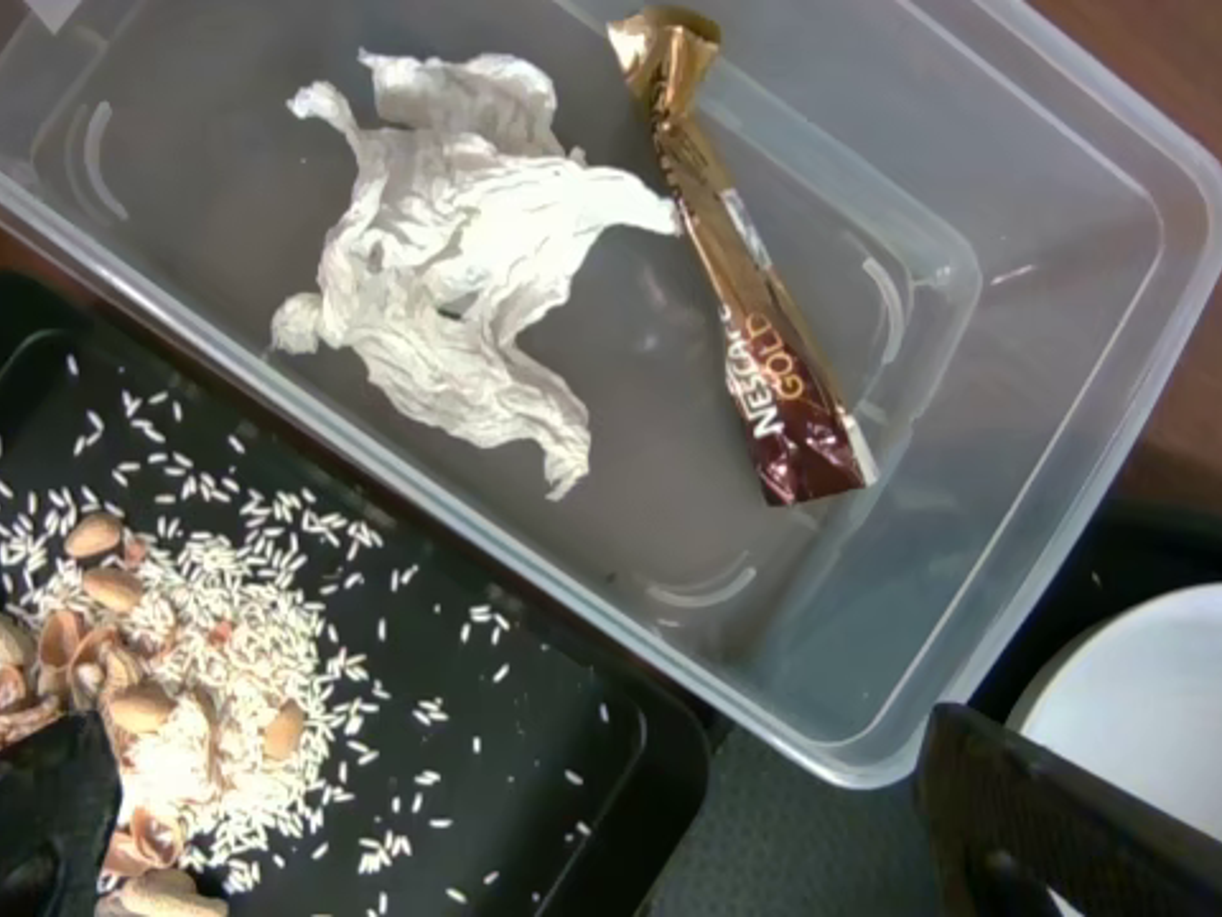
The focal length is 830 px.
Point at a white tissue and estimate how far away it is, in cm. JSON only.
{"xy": [479, 215], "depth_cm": 24.3}
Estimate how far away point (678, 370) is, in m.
0.29
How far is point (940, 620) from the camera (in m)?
0.21
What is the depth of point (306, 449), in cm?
27.8
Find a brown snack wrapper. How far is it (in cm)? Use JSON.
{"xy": [813, 459], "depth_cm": 27.0}
